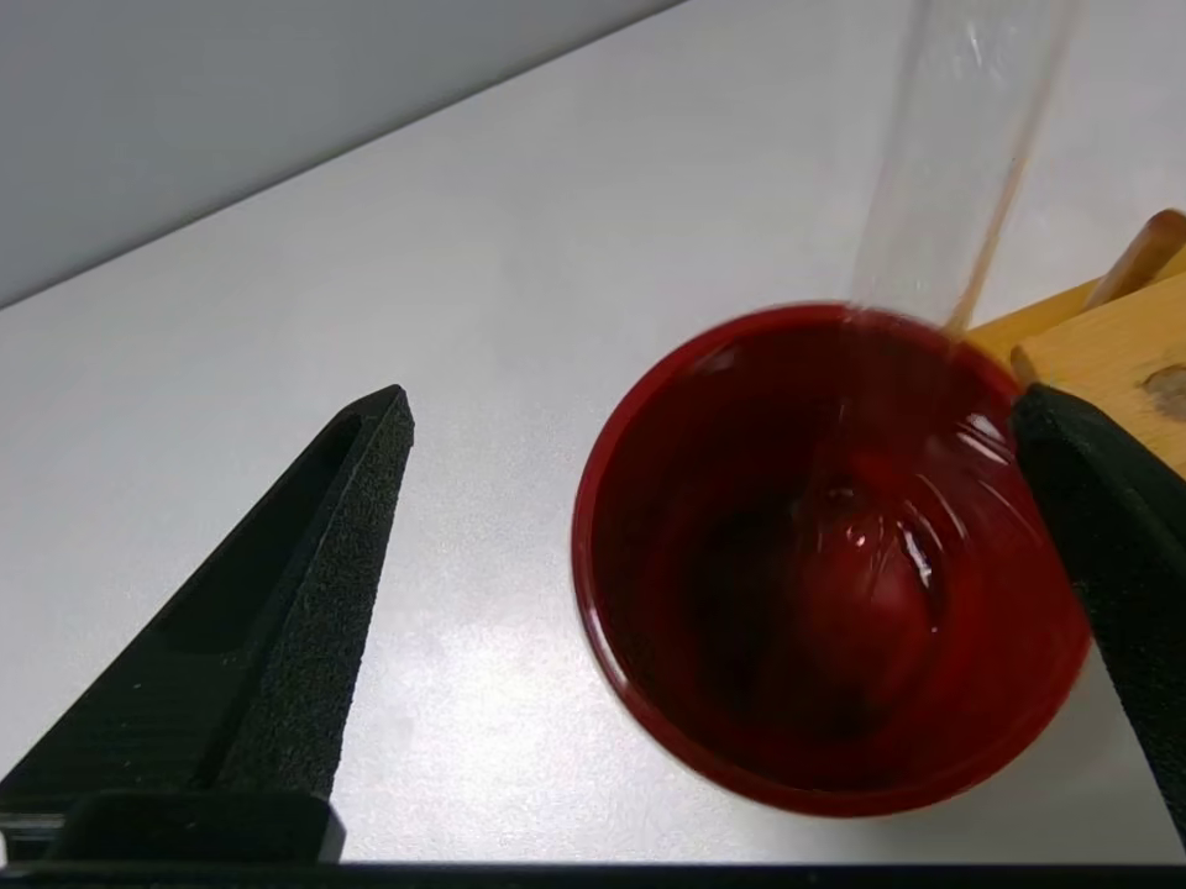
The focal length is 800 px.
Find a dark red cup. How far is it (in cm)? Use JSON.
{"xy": [877, 637], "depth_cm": 17.9}
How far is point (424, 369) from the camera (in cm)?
25.8
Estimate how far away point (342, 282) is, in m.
0.274
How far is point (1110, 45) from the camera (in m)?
0.241
